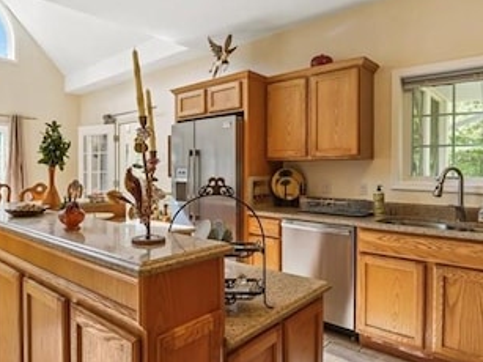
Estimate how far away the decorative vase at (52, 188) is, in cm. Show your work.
Opposite edges: (56, 166), (51, 209)
Physical size ≈ 25.4 cm
Size in the image = sqrt((56 - 51)^2 + (209 - 166)^2) = 43 px
Focal length ≈ 380 px
Depth = focal length * physical size / size in the image = 380 * 25.4 / 43 = 224.5 cm
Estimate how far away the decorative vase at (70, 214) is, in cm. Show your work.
Opposite edges: (72, 201), (72, 231)
Physical size ≈ 12.3 cm
Size in the image = 231 - 201 = 30 px
Depth = focal length * physical size / size in the image = 380 * 12.3 / 30 = 155.8 cm
